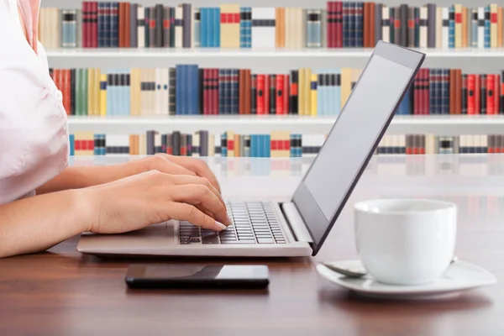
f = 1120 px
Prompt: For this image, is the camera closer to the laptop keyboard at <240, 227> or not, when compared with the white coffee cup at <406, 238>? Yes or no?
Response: no

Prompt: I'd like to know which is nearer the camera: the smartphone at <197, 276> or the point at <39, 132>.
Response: It's the smartphone at <197, 276>.

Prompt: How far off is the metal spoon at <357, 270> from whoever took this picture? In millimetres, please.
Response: 1001 millimetres or so.

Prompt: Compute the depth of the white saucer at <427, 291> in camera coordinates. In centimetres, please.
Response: 93.6 centimetres or so.

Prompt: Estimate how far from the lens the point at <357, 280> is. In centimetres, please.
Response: I'd say 97.7 centimetres.

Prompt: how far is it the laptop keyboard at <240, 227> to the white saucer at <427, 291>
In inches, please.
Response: Close to 14.2 inches.

